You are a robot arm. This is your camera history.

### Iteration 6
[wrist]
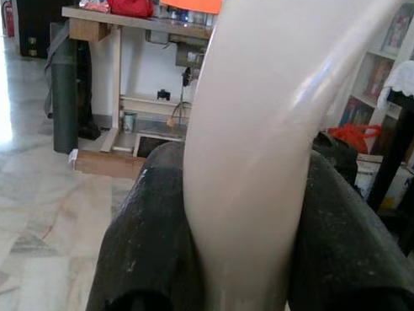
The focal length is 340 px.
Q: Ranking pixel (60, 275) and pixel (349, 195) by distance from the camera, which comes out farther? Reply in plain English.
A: Pixel (60, 275) is the farther one.
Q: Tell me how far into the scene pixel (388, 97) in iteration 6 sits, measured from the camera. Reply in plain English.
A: 138.1 cm.
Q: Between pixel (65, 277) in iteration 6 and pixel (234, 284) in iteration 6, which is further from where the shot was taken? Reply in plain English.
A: That would be pixel (65, 277) in iteration 6.

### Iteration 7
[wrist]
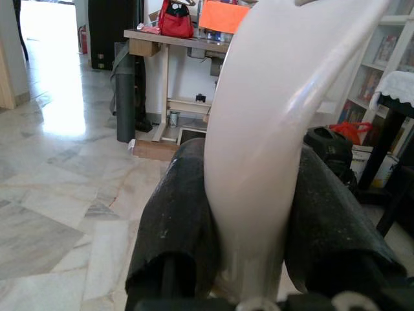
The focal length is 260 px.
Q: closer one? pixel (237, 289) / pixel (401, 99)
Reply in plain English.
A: Pixel (237, 289), it seems.
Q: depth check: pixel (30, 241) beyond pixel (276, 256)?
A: Yes
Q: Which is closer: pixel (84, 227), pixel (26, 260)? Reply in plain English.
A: It looks like pixel (26, 260) is nearer.

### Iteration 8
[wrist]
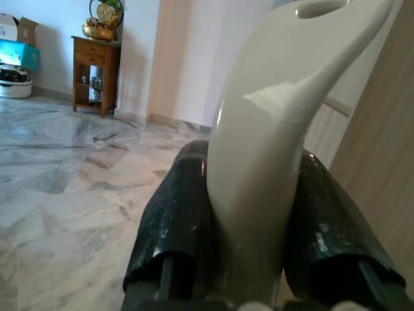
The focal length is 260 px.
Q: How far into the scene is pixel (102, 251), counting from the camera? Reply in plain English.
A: Maybe 102.5 cm.
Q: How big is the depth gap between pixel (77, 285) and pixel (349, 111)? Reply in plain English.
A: 22.3 cm more distance.
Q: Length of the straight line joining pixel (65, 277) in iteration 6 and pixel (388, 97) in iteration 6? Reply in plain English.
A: approx 135.5 cm
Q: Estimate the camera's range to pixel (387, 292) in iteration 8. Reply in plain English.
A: 7.1 cm from the camera.
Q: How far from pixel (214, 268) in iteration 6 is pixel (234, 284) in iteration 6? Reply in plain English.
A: Around 0.5 cm, point to point.
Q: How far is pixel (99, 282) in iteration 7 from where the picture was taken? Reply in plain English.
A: I'd estimate 89.0 cm.
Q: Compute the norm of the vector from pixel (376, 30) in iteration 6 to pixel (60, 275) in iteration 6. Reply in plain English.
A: It comes to 115.1 cm.
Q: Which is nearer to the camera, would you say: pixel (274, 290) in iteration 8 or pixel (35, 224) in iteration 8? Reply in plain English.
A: Looks like pixel (274, 290) in iteration 8.
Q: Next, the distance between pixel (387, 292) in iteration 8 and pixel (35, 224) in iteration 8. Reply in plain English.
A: Roughly 130.2 cm.
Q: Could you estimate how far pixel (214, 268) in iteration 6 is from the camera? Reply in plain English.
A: Around 6.1 cm.
